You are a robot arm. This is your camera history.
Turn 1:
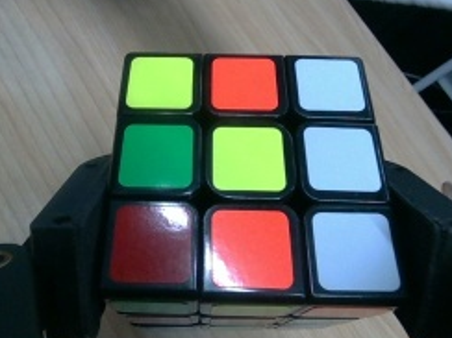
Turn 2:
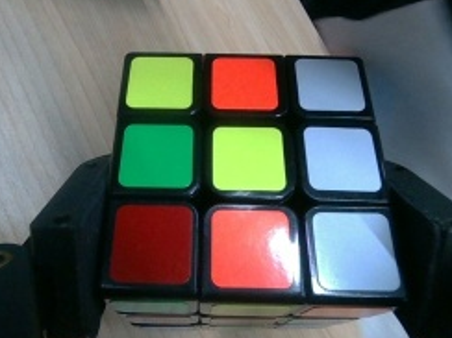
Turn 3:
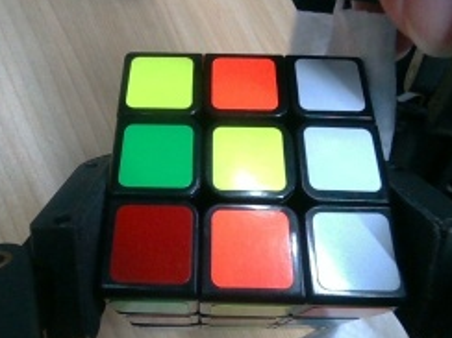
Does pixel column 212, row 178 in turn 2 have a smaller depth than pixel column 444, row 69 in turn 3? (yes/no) Yes
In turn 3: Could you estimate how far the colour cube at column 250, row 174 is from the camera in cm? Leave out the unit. 7.2
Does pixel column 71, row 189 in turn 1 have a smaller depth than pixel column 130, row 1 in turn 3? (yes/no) Yes
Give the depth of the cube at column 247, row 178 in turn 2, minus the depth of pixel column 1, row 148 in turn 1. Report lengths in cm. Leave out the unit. -7.6
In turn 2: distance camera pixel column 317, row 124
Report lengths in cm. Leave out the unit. 7.8
